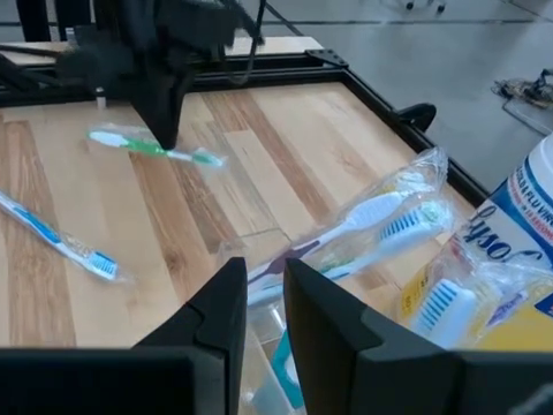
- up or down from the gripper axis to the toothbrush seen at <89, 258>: down
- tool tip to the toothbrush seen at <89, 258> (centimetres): 27
